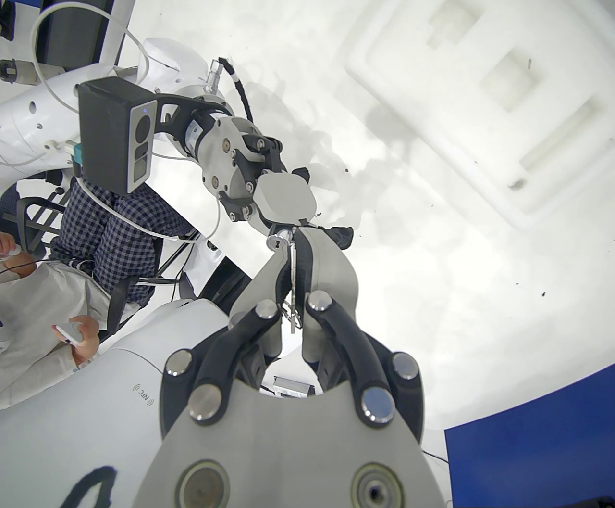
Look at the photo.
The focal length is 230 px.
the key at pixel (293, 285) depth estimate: 115 millimeters
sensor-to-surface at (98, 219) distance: 679 millimeters
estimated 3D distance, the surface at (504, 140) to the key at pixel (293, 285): 303 millimeters
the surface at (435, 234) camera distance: 340 millimeters
